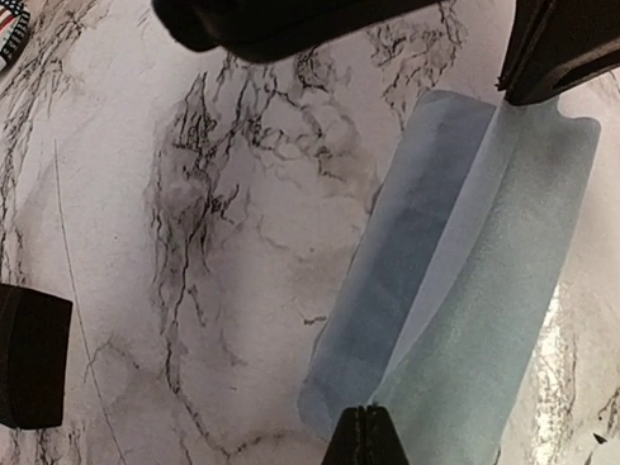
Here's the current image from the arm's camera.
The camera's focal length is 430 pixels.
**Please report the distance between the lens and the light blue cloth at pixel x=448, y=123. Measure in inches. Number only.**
6.4

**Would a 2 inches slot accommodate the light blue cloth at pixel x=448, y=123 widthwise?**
yes

